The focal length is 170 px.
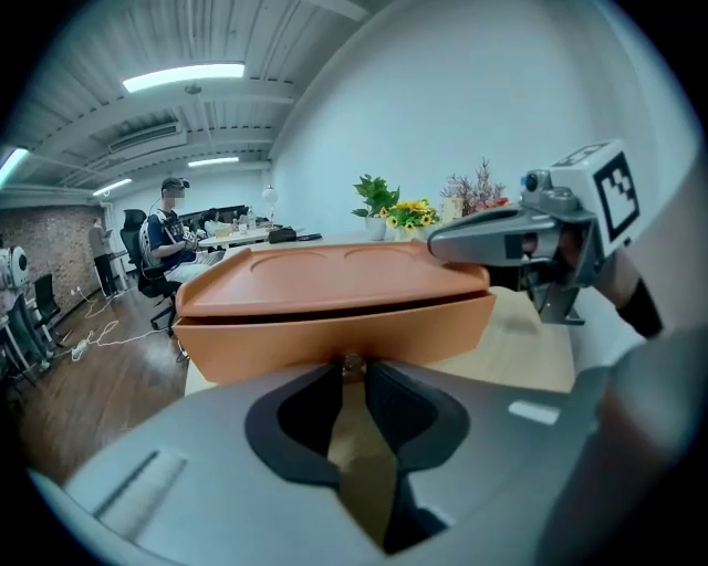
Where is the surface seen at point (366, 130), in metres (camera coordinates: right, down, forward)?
(0.111, -1.278, 1.147)

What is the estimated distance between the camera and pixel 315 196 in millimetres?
2095

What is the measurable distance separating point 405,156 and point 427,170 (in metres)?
0.216

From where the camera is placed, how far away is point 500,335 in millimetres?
150

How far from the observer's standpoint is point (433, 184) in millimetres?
887

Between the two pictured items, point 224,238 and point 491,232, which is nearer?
point 491,232

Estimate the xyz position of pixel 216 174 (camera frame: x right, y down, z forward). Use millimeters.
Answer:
(-3760, -2889, 3319)

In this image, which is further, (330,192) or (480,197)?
(330,192)

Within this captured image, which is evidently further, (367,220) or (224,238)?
(224,238)

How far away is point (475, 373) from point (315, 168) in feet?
8.153

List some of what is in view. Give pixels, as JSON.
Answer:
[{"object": "small metal clasp", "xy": [352, 359]}]

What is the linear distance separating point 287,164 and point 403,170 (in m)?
2.894

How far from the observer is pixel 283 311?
0.107 meters

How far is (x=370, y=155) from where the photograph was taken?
1211 mm

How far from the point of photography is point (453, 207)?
38.1cm

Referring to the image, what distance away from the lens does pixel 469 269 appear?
13.1 centimetres

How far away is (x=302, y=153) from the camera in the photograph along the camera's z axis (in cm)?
218.7

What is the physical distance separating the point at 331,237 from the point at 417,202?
1.470ft
